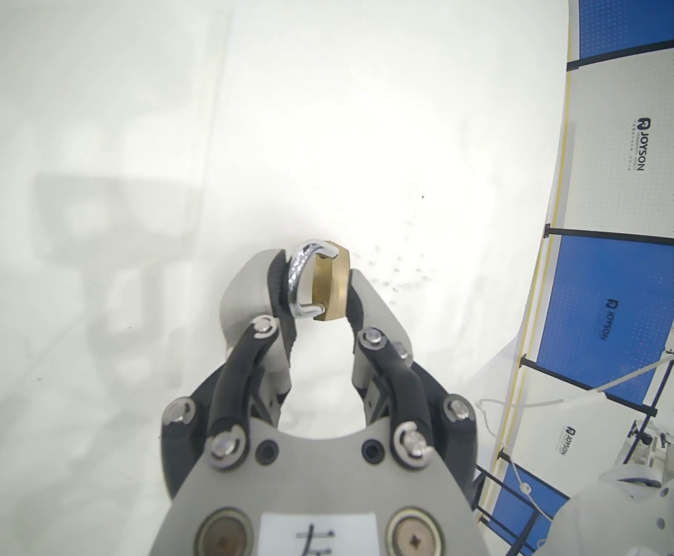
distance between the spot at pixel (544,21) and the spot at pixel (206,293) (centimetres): 49.1
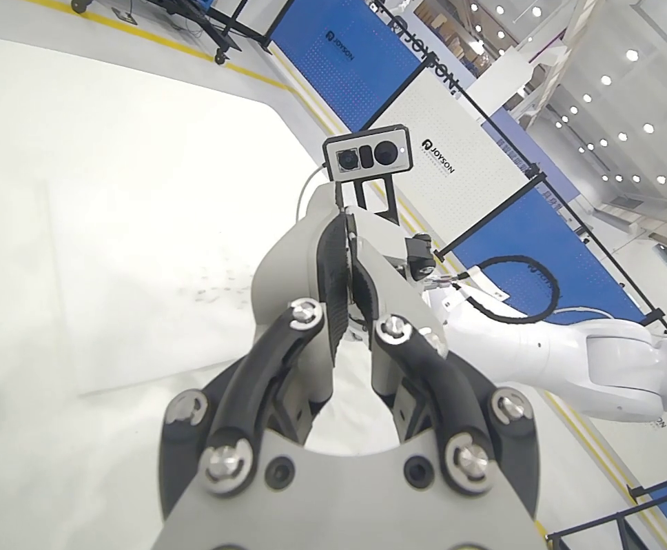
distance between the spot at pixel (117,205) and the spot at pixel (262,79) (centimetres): 297.4
